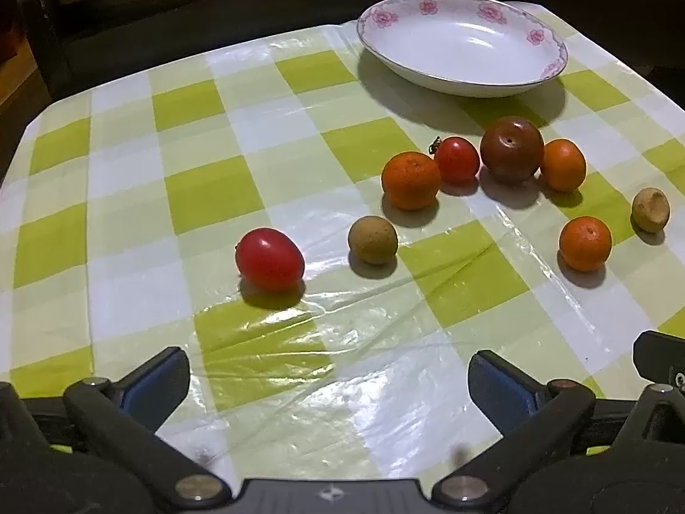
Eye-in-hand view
1. Suppose a robot must pull the white plate @ <449, 42>, not push it, so it ends up further off-centre in the image. Which side of the white plate @ <449, 42> should the gripper hold, left or right?
Right.
2. After a horizontal flip of the image, would the small tan round fruit @ <372, 239> sit on the left side of the brown round fruit @ <510, 149>?
No.
3. If the small tan round fruit @ <372, 239> tows the red tomato @ <268, 258> behind it, which way is the pair heading in the image, left or right?
Right.
4. Where should a text box go to avoid covering the white plate @ <449, 42>, right or left?
Left.
